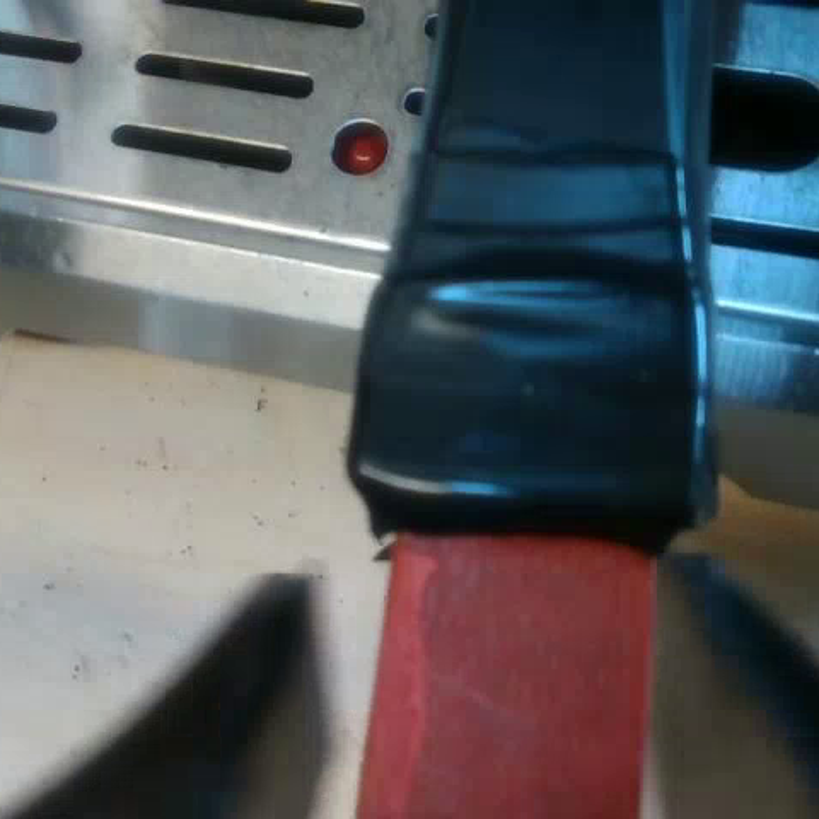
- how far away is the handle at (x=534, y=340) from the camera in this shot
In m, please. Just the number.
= 0.080
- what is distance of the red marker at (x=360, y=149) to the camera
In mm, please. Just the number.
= 196
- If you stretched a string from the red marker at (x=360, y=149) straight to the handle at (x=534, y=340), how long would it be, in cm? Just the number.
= 12.7
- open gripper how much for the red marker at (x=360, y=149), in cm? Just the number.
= 1.0
